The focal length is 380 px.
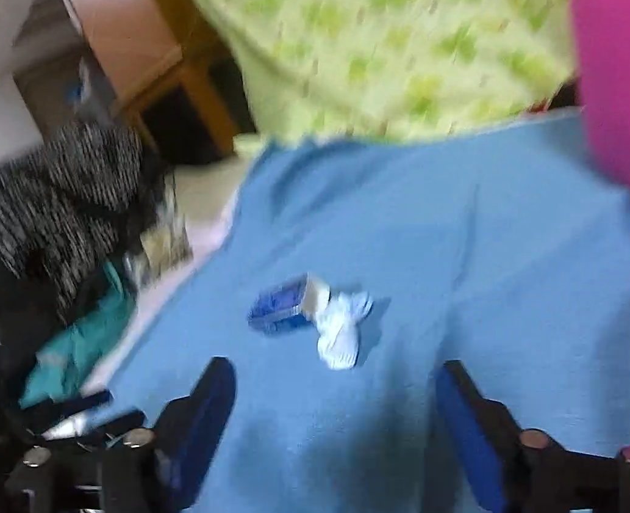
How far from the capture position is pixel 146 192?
0.971m

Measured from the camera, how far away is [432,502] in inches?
7.93

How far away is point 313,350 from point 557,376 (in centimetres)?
24.0

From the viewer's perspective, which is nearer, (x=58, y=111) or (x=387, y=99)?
(x=387, y=99)

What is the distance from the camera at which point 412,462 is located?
23.4cm

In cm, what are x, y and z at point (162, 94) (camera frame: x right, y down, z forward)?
(-49.8, -52.1, 106.3)

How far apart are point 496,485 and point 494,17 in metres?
0.953

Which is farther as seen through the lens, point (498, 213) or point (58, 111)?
point (58, 111)

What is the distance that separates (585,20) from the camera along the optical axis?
0.265 metres

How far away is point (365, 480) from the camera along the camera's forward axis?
9.41 inches

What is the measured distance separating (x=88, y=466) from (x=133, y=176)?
105.6 centimetres

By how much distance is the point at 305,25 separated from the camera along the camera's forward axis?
0.911 metres

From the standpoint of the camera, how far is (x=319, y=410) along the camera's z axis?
31.6 cm

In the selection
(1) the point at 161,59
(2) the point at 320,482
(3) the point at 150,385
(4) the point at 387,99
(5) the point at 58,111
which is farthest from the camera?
(5) the point at 58,111

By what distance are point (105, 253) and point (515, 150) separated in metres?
0.861

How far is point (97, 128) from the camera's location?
1.009 m

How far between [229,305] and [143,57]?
951 mm

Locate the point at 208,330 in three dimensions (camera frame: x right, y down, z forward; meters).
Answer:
(-0.154, 0.105, 0.516)

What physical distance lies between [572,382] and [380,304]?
0.701ft

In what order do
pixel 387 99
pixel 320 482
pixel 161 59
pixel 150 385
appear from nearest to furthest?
pixel 320 482
pixel 150 385
pixel 387 99
pixel 161 59

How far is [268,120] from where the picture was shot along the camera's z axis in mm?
1156

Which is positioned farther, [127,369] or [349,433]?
[127,369]

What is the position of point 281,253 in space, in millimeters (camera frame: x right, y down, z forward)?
(-53, -5, 594)
